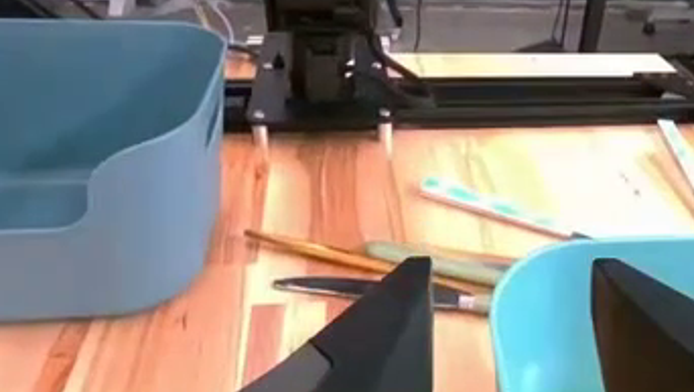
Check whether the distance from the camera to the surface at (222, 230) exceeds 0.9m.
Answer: No
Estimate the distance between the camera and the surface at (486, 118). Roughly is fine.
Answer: 0.60m
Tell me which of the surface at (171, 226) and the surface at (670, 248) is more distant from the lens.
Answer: The surface at (171, 226)
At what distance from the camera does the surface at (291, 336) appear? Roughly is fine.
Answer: 0.39m
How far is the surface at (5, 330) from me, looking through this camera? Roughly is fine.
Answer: 0.40m
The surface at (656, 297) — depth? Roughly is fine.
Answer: 0.08m
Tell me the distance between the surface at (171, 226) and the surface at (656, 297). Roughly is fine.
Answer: 0.32m
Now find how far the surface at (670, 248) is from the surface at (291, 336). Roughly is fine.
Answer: 0.22m
